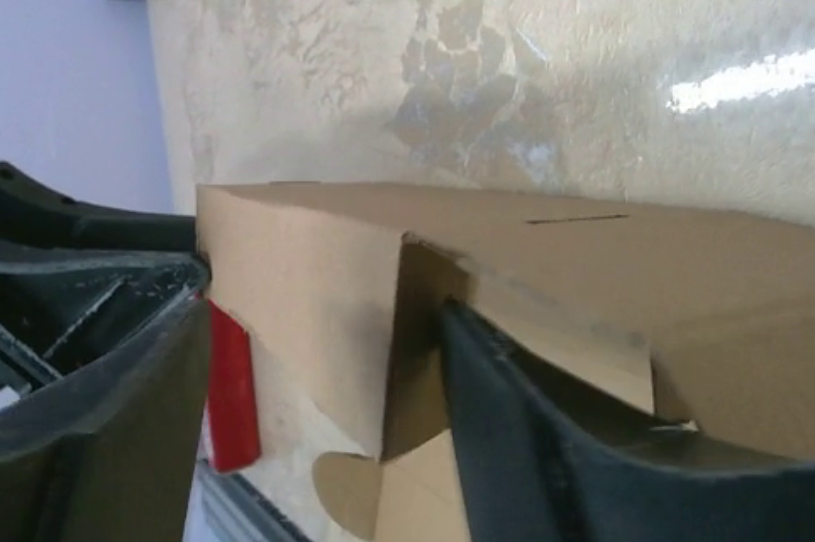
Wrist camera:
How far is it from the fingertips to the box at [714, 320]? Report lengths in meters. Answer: Around 0.077 m
